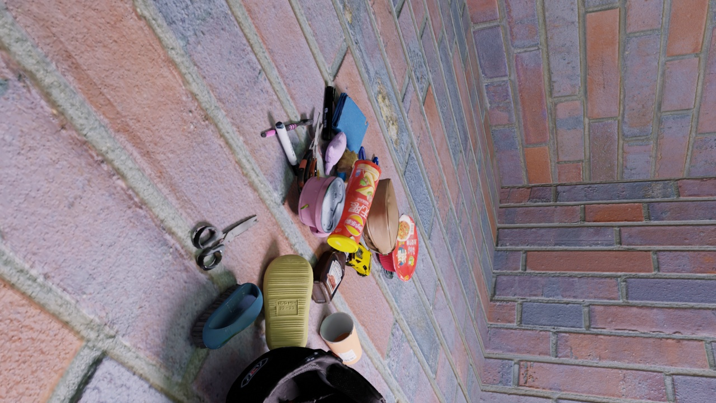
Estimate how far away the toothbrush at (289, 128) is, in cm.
103.8
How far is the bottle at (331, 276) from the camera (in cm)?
117.0
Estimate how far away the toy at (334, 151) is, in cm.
120.1
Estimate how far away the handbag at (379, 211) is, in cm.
135.1
